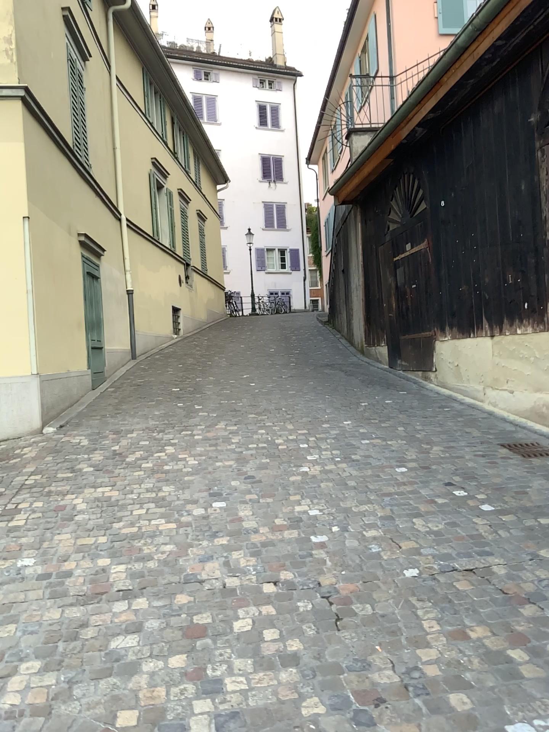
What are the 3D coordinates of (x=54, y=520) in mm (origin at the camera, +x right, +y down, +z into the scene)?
(-1439, 1018, 3967)

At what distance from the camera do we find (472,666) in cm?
235

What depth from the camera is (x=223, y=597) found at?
115 inches

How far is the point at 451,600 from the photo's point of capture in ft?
9.32

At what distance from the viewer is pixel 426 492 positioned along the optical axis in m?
4.32

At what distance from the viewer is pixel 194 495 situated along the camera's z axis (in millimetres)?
4434

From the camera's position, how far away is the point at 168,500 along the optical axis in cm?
432

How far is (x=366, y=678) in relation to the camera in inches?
90.6

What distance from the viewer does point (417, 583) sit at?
9.90ft

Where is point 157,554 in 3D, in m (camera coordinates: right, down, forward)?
(-0.66, 1.07, 3.43)

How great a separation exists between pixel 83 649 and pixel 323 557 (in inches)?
52.7

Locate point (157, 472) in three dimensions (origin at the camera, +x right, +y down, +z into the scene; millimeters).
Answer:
(-965, 880, 4977)

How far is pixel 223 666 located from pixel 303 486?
2230 mm

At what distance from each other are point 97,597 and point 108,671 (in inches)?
24.6

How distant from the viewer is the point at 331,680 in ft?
7.50
